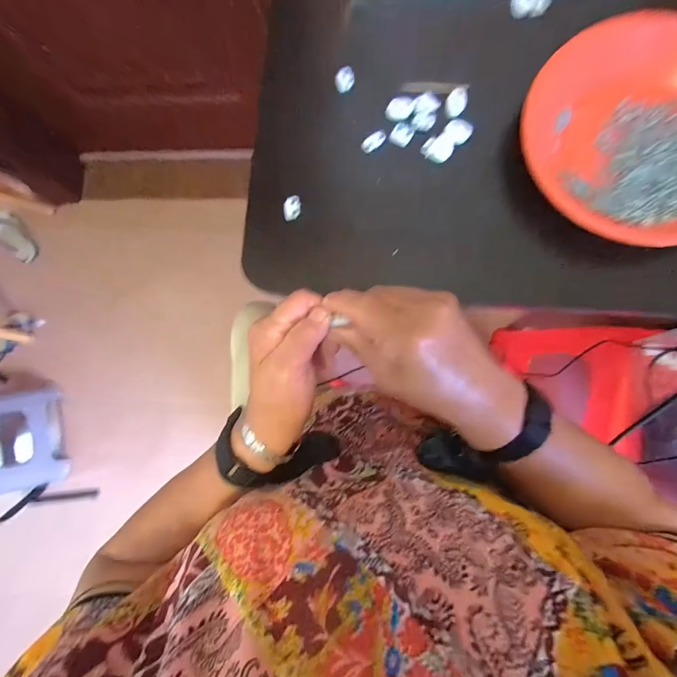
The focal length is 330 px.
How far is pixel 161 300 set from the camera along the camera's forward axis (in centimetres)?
128.0

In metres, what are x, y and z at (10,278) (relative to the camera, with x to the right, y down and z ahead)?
(-1.123, -0.205, 1.116)

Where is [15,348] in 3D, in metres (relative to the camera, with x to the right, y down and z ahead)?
(-1.123, 0.034, 1.135)

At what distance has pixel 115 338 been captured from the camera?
1245 mm

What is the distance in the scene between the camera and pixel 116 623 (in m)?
0.191

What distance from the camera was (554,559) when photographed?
18.7 cm

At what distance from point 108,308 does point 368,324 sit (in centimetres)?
135.7

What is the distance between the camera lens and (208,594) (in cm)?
17.7

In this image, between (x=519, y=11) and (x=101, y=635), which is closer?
(x=101, y=635)

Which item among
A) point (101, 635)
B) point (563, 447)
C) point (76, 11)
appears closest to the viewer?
point (101, 635)

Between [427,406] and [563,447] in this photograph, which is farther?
[563,447]

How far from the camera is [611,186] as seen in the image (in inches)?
10.99

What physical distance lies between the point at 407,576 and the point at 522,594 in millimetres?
57

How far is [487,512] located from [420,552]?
0.170ft

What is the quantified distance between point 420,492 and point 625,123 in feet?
1.170

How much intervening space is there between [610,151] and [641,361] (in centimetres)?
38.6

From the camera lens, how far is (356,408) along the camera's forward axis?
1.193 ft

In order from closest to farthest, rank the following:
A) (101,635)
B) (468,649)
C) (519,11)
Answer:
1. (468,649)
2. (101,635)
3. (519,11)

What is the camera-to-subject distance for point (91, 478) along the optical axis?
1.157m

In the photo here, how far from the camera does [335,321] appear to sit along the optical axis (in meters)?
0.243

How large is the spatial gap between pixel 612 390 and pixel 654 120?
42.3 centimetres

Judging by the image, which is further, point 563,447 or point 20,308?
point 20,308

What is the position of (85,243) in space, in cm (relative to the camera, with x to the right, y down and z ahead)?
(-95.2, -35.9, 122.9)
